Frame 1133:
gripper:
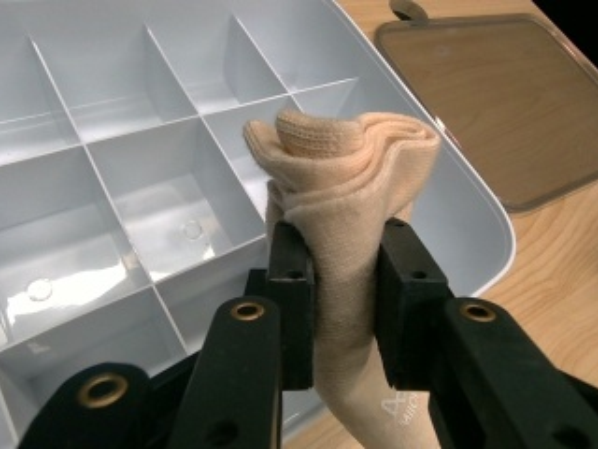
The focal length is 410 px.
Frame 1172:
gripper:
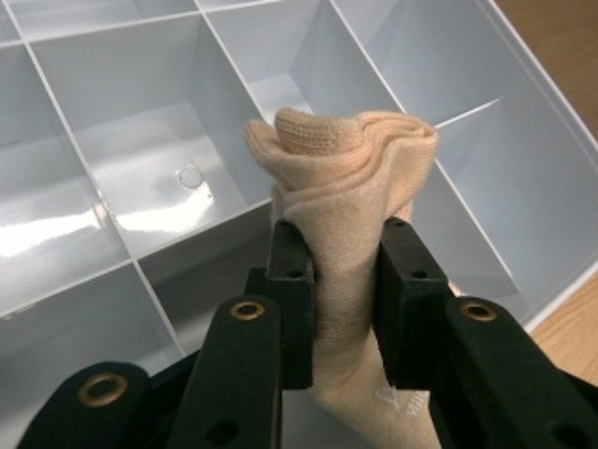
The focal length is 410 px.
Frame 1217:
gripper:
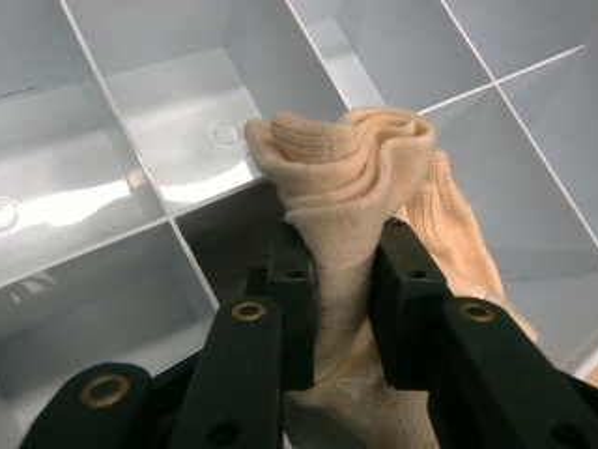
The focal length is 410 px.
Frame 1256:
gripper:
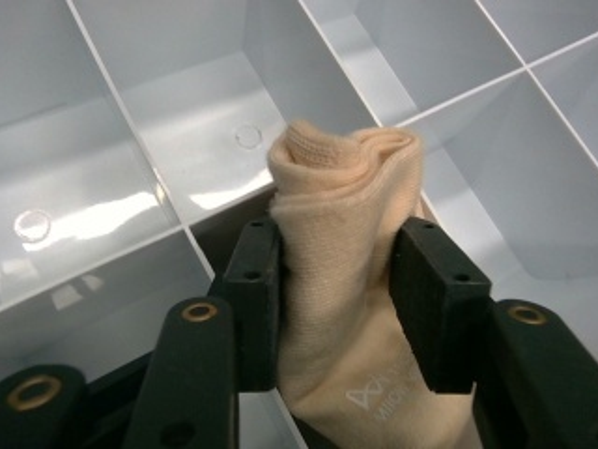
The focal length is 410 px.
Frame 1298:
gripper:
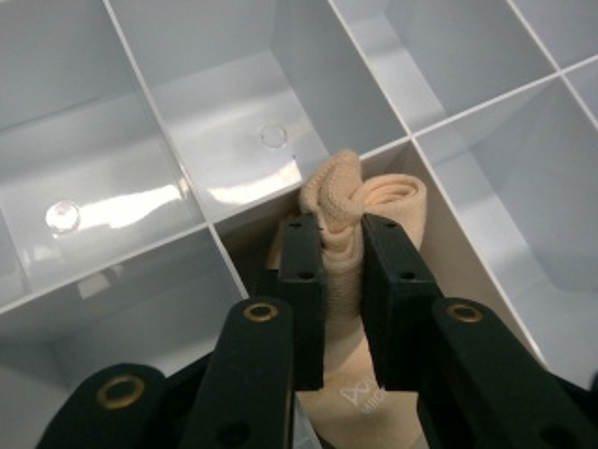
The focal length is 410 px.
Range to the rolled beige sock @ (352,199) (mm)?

99 millimetres

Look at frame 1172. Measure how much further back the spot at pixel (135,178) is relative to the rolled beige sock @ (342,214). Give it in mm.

98 millimetres

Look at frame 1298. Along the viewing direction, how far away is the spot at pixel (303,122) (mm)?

173 millimetres

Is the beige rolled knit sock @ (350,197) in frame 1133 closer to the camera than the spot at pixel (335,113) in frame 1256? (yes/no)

yes

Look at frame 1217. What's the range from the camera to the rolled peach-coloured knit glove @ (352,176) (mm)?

84 millimetres

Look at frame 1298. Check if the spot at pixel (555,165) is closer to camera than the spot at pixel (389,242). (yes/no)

no

